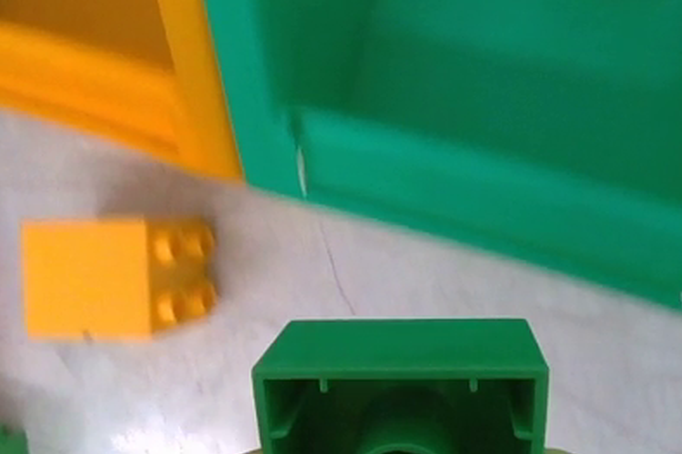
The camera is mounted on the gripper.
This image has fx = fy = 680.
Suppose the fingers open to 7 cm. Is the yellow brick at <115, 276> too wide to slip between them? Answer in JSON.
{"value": false}
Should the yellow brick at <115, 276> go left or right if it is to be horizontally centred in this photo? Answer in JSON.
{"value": "right"}
